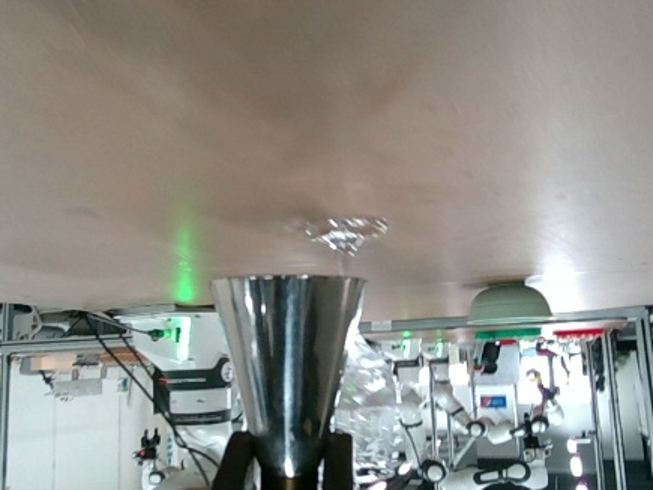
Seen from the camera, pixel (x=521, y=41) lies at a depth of 8.0 in.
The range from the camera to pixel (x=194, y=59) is 8.2 in.
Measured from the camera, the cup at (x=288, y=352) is 5.2 in away.
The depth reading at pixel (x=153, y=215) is 16.4 in.
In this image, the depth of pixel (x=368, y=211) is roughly 16.9 in.
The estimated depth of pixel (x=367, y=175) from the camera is 13.5 in.
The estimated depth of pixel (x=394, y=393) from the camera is 17.8 in.
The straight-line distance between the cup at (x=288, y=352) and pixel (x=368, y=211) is 11.9 in.
